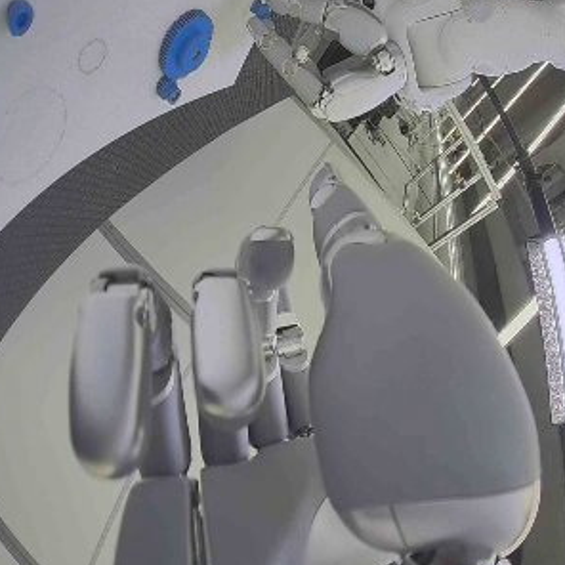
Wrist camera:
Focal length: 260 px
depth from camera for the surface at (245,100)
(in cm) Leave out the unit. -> 46.6
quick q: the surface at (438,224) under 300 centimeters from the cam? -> Yep
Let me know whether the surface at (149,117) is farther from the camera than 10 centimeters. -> Yep
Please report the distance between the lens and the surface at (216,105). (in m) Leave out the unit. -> 0.389
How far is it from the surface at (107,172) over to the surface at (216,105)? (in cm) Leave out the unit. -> 20.8
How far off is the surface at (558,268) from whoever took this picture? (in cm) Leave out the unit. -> 35.7
